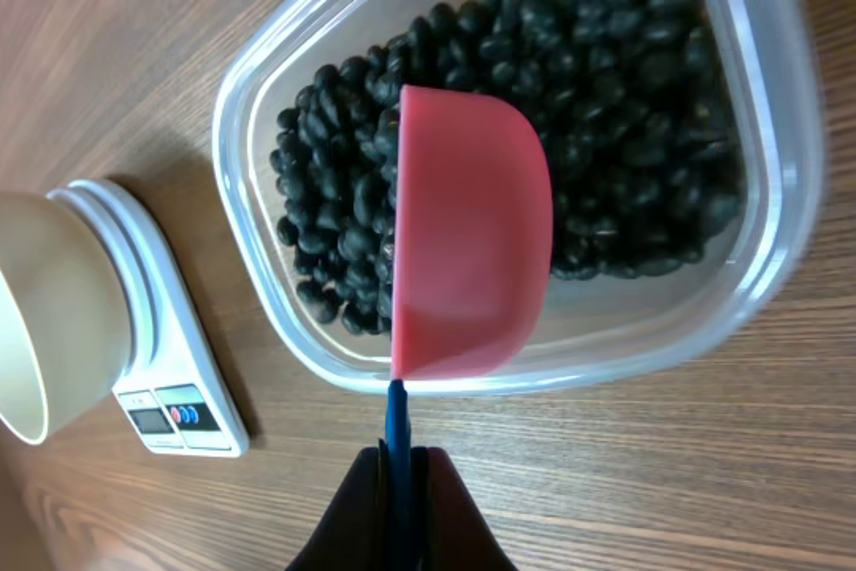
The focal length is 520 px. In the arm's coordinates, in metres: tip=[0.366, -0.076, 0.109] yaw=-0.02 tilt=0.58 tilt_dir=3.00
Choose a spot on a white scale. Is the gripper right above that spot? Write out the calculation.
White scale: pixel (168, 389)
Going straight down, the gripper lands at: (511, 360)
Error right in the picture ~ -0.279 m
Error up in the picture ~ -0.138 m
Picture right, in the arm's axes = (cos(yaw), sin(yaw)) = (cos(-0.02), sin(-0.02)) = (1.000, -0.020)
Picture up, in the arm's axes = (-sin(yaw), cos(yaw)) = (0.020, 1.000)
Move = error right * picture right + error up * picture up = -0.279 * (1.000, -0.020) + (-0.138) * (0.020, 1.000) = (-0.282, -0.132) m
Target = tip + move = (0.366, -0.076) + (-0.282, -0.132) = (0.084, -0.208) m
Length of the move = sqrt((-0.282)**2 + (-0.132)**2) = 0.311 m
Lined up (within 0.02 m)? 0.311 >= 0.02, so no
